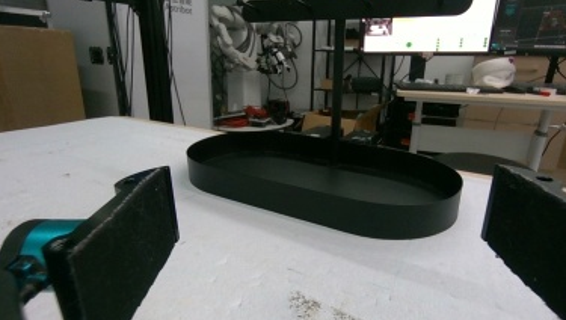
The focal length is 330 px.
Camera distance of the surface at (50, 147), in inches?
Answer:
The surface at (50, 147) sits about 19.5 in away.
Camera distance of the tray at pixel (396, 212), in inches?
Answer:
The tray at pixel (396, 212) sits about 9.6 in away.
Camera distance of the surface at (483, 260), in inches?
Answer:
The surface at (483, 260) sits about 8.7 in away.
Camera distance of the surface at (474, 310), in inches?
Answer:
The surface at (474, 310) sits about 7.0 in away.
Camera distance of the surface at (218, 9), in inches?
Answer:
The surface at (218, 9) sits about 108.7 in away.
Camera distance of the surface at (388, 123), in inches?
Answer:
The surface at (388, 123) sits about 110.8 in away.
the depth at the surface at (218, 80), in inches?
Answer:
125.2 in, roughly.
